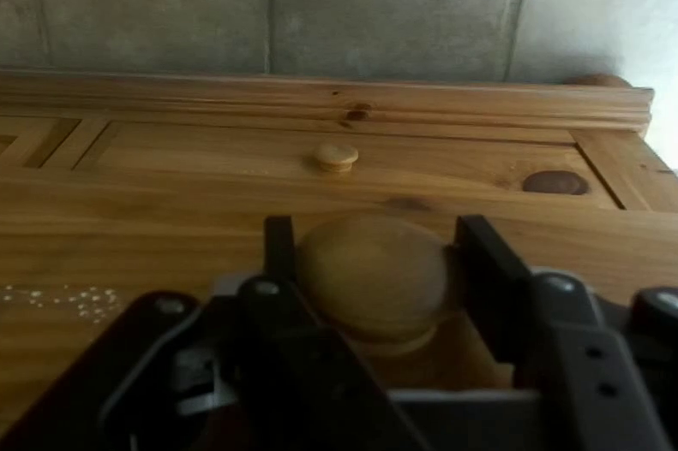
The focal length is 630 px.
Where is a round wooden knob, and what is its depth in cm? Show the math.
Location: (336, 157)
Edge pixels: (315, 157), (357, 157)
Span in pixels = 357 − 315 = 42 px
True span ≈ 4.3 cm
Distance from the camera = focal length × true span / span in pixels = 630 × 4.3 / 42 = 64.5 cm
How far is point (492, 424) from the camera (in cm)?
9.1
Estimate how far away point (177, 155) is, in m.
0.655
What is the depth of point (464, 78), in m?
0.822
